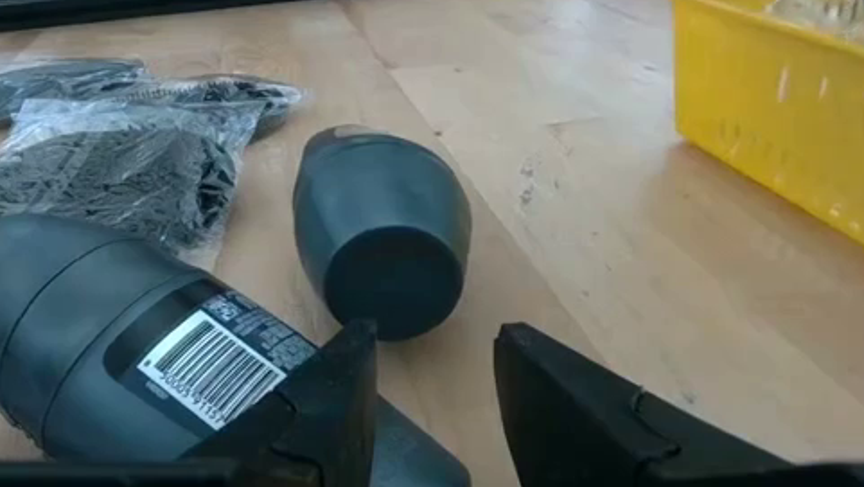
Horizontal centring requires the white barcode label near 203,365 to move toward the right.
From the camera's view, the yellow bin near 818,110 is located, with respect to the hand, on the right.
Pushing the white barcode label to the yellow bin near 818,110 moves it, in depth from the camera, farther
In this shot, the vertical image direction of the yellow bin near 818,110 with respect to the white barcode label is up.
